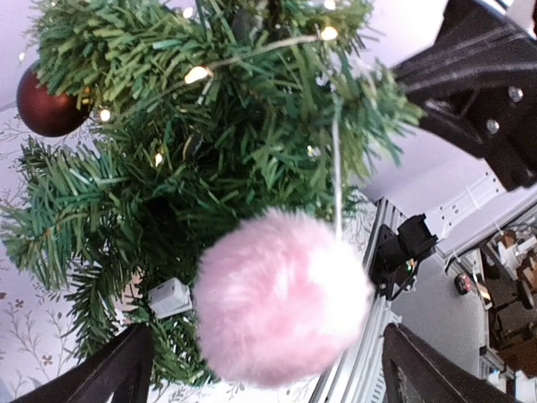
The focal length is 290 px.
<question>Suppose the dark red ball at (49, 115) is rotated so it points at the pink pompom at (284, 290). Does it then point right or left in the camera's view?</question>
<answer>right</answer>
<question>Of the gripper's left or right sides in the wrist camera view, which one lacks the dark red ball at (49, 115)?</question>
<answer>right</answer>
<question>Measuring distance in pixels from the image's bottom edge, which of the pink pompom at (284, 290) or the dark red ball at (49, 115) is farther?</question>
<answer>the dark red ball</answer>
<question>After rotating the image 180 degrees, would the pink pompom at (284, 290) be shown lower than the dark red ball at (49, 115)?</question>
<answer>no</answer>
<question>Suppose someone insists the pink pompom at (284, 290) is not farther from the camera than the dark red ball at (49, 115). Are they wrong or right?</question>
<answer>right</answer>
<question>Suppose a leash fixed at the camera lets a toy go as far as the dark red ball at (49, 115) at most. Could the toy get to the pink pompom at (284, 290)?</question>
<answer>yes</answer>
